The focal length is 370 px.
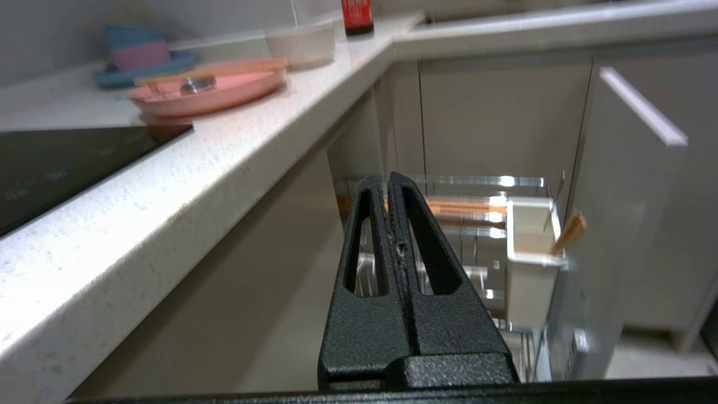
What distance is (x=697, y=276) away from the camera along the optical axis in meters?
0.792

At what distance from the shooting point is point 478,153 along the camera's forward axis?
81.0cm

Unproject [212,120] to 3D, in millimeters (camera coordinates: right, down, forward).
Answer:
(-154, -93, 386)

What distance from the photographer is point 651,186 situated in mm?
396

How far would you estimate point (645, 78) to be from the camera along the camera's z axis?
630 mm

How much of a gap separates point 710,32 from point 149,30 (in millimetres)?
1047

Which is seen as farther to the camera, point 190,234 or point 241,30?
point 241,30

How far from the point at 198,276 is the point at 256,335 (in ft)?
0.366

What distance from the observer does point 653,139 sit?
393 mm

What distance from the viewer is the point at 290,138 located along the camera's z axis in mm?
346

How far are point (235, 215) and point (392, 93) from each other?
59.7 cm

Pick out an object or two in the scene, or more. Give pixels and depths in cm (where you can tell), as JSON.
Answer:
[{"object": "brown stick", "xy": [570, 233], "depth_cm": 48.8}, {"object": "rack", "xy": [483, 191]}]

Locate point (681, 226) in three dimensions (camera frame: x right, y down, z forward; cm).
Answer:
(68.1, 4.0, 74.6)

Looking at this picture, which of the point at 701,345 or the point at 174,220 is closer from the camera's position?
the point at 174,220

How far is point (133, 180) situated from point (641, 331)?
47.40 inches

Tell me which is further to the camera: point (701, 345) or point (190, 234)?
point (701, 345)

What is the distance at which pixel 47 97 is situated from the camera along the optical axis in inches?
27.39

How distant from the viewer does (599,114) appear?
0.585 metres
